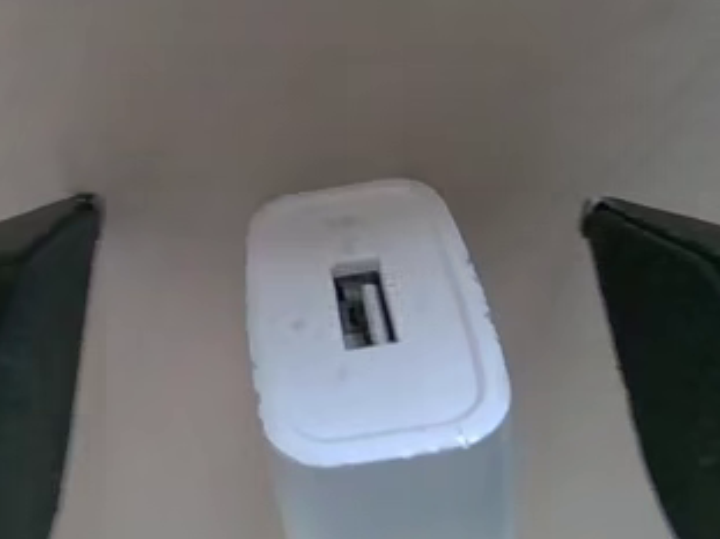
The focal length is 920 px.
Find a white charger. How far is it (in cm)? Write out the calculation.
Pixel: (376, 350)
Endpoints: (274, 466), (509, 427)
Apparent size = √((509 − 274)² + (466 − 427)²) = 238 px
Physical size ≈ 2.2 cm
Depth = focal length × physical size / apparent size = 920 × 2.2 / 238 = 8.5 cm
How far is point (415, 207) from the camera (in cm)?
10.1
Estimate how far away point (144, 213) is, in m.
0.108
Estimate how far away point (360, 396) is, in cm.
8.5
